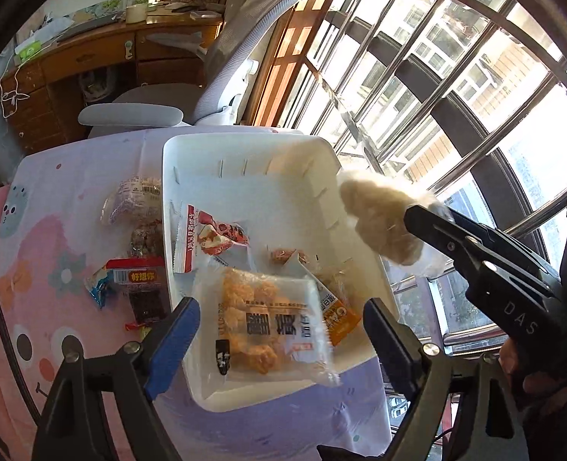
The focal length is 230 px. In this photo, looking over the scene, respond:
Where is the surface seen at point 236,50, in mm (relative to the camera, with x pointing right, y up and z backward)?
(-85, 336, -331)

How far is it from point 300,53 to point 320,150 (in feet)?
1.65

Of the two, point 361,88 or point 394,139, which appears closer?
point 394,139

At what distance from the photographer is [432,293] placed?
31.1cm

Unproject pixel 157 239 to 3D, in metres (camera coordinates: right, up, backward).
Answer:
(-0.157, -0.011, -0.260)

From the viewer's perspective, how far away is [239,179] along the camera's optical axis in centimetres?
36.6

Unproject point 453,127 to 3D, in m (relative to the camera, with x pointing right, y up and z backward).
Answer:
(0.262, 0.162, -0.262)

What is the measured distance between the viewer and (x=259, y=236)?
0.34 m

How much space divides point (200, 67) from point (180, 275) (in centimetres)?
94.2

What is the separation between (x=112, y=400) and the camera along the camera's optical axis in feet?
0.56

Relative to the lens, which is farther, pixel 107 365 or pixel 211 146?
pixel 211 146

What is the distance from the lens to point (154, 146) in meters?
0.35

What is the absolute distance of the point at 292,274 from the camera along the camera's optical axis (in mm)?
298

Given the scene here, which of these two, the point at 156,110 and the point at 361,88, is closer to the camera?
the point at 156,110

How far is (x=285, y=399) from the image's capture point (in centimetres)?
24.3

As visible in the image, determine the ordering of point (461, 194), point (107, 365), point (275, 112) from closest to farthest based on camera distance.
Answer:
point (107, 365)
point (461, 194)
point (275, 112)

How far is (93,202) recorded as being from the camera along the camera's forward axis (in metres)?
0.27

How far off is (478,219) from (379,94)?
30.4 centimetres

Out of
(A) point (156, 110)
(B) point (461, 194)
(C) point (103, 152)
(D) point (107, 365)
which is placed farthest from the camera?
(A) point (156, 110)

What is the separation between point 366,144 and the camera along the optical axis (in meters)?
0.43

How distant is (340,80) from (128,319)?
62.8 cm

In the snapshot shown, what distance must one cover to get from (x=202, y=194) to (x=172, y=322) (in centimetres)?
27.7

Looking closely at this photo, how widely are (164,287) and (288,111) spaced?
0.77 m
